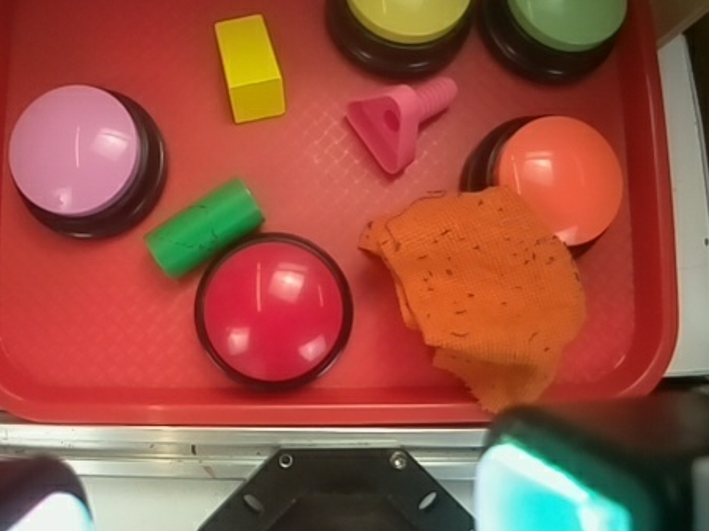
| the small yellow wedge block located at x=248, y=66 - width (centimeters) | 3.2 |
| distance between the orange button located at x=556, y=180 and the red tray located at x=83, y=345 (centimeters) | 28.2 |
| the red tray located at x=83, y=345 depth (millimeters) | 303 |
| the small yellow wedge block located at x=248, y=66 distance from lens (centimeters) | 28.7 |
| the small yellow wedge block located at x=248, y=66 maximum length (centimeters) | 5.9 |
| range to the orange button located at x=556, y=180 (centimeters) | 27.3 |
